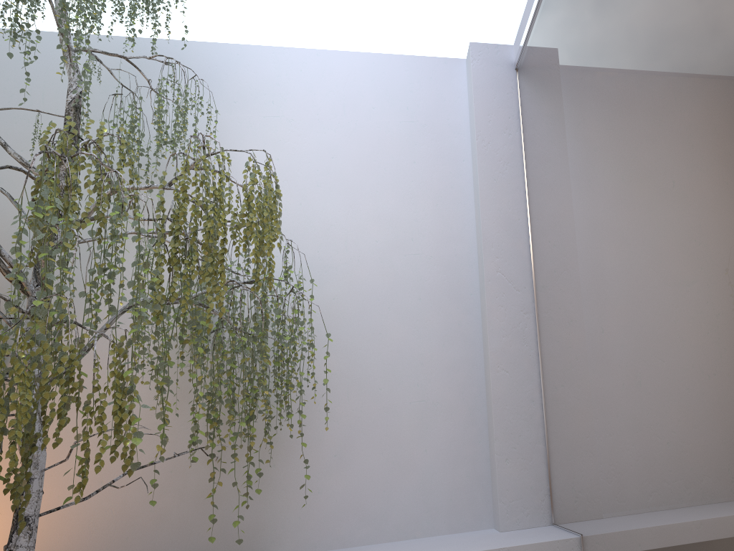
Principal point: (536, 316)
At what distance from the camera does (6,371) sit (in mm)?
1901

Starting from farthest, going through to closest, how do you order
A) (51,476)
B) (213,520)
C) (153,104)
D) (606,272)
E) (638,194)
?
(153,104), (51,476), (213,520), (606,272), (638,194)

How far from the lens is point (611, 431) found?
7.88 feet

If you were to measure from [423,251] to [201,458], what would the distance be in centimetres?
161

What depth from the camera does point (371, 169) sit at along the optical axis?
3.67 meters

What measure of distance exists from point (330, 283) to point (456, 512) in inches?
58.8

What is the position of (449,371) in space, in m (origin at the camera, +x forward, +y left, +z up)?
(3.51, 0.50, -0.32)

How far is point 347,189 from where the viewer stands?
11.8ft

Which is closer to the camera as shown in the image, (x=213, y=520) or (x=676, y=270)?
(x=676, y=270)

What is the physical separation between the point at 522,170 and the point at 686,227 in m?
2.09

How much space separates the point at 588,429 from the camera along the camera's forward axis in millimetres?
2670

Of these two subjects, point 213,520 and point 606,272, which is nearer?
point 606,272

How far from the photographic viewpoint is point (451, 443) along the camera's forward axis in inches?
135

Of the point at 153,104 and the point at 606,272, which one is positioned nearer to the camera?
the point at 606,272

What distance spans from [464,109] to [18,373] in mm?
2892

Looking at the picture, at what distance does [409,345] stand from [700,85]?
2306mm

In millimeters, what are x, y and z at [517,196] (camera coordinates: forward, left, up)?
(3656, 132, 728)

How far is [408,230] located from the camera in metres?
3.64

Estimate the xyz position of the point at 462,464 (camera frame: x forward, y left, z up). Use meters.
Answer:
(3.42, 0.40, -0.84)

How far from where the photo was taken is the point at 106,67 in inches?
121

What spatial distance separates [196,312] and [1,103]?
213 centimetres

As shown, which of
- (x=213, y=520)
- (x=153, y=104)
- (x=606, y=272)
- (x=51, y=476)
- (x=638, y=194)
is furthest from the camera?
(x=153, y=104)

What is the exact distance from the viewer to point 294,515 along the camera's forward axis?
10.4 feet
